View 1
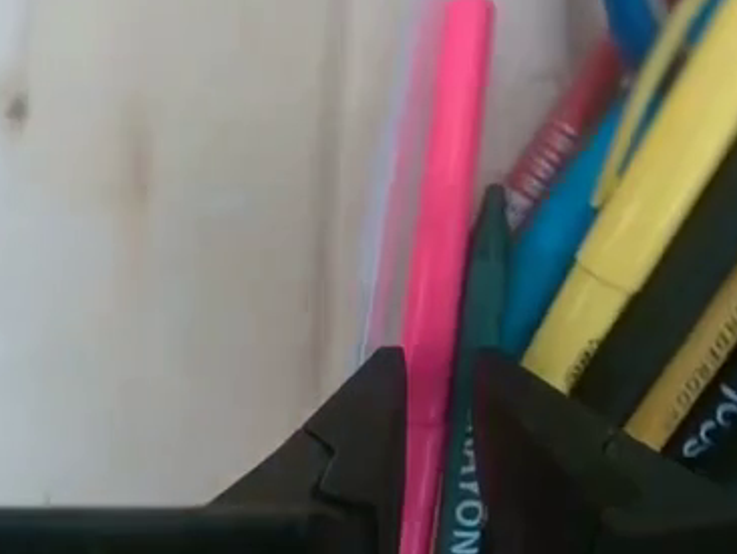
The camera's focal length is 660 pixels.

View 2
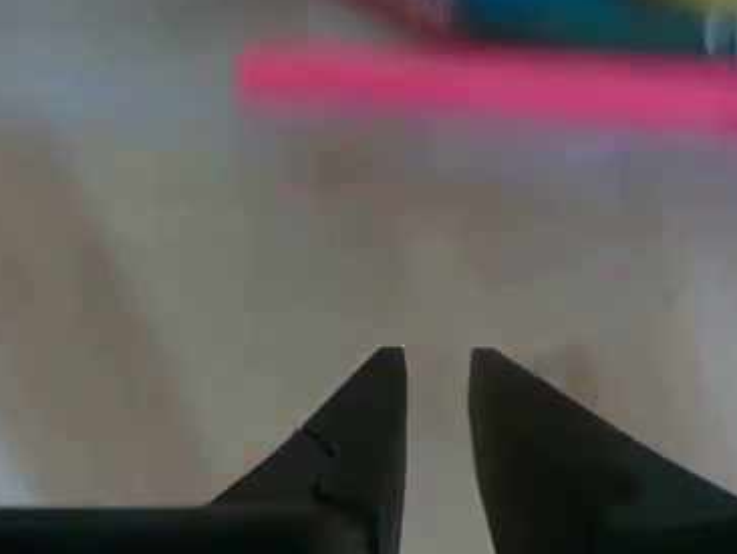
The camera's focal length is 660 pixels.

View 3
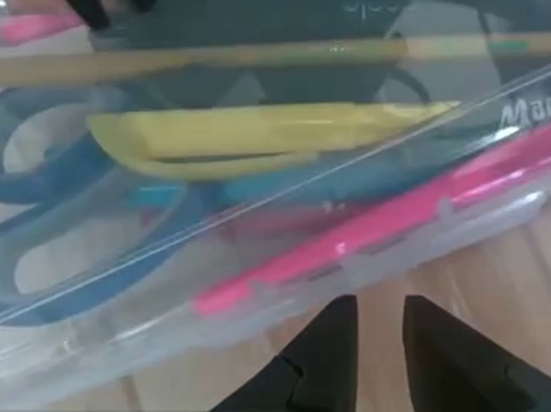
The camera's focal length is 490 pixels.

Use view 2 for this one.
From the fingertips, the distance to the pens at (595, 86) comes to 5.5cm.
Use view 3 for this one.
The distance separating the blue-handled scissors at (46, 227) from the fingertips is 10.5cm.
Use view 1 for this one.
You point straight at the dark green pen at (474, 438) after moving 0.4cm to the right and 0.4cm down.
